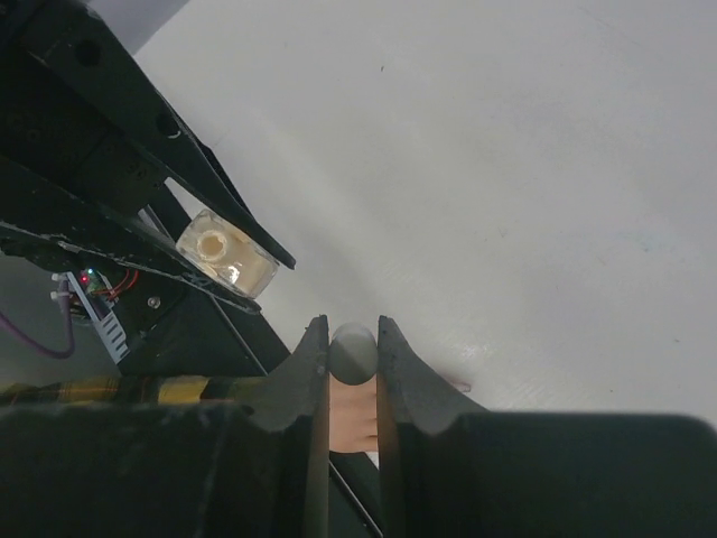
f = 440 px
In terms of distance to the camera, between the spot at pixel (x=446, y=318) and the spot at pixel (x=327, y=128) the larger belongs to the spot at pixel (x=327, y=128).
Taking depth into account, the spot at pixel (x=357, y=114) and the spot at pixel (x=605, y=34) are 25cm apart.
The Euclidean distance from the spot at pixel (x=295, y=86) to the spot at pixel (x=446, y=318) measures 32cm.
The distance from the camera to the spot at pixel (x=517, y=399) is 37cm.
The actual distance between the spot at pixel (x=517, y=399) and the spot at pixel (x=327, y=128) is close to 33cm.
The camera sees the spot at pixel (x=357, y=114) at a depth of 47cm.
